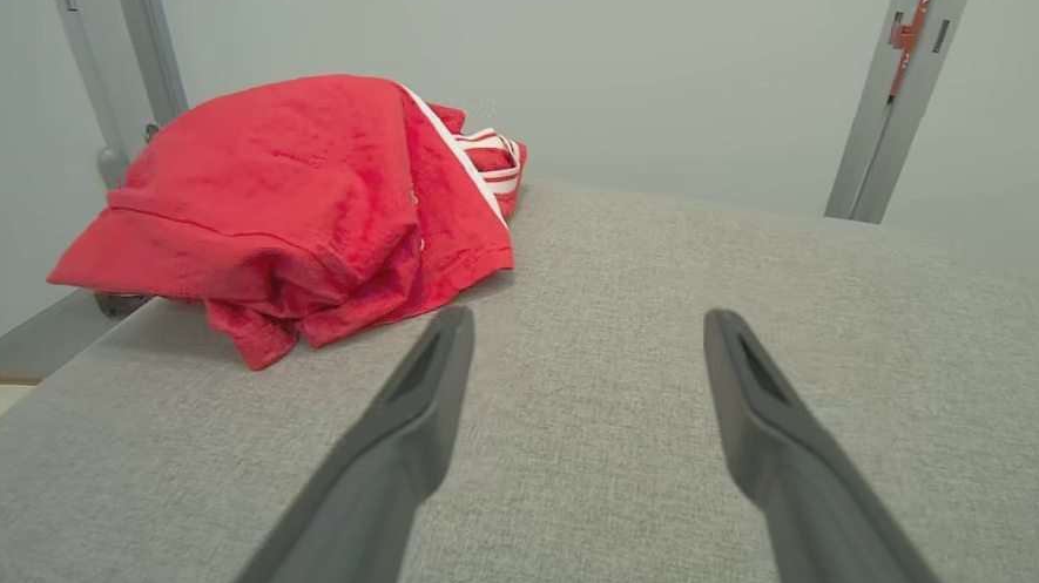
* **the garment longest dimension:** 280 mm
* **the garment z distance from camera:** 282 mm
